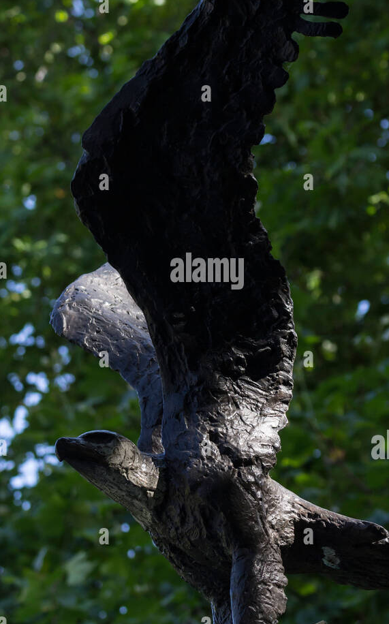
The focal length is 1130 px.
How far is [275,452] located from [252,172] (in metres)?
0.66

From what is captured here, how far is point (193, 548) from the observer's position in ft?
8.67

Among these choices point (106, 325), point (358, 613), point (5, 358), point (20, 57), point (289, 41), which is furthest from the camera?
point (20, 57)

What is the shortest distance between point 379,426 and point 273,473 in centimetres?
67

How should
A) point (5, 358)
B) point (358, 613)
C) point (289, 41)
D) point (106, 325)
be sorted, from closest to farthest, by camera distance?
point (289, 41)
point (106, 325)
point (358, 613)
point (5, 358)

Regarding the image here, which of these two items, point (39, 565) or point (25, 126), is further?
point (25, 126)

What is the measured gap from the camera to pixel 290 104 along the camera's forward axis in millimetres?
7416

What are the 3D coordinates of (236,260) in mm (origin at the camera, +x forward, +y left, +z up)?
(2631, -97, 120)

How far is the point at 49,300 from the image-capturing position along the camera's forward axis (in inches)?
309

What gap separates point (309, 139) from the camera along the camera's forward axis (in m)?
7.43

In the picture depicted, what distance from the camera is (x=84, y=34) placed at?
9.47 metres

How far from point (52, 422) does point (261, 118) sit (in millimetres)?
4948

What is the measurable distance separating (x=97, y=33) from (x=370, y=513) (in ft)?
16.7

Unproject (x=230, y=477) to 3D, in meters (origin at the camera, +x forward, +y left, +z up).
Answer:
(2.55, -0.08, -0.38)

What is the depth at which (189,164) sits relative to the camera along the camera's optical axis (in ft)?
8.41

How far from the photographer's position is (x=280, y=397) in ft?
8.98

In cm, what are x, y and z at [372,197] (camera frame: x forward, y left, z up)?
(742, -117, 76)

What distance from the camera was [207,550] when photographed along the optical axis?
2.63 meters

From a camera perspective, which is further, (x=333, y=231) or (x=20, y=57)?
(x=20, y=57)

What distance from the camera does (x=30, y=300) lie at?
7.90m

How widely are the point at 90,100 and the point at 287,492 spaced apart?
5.53 meters

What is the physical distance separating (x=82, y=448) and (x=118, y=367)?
1.81 ft
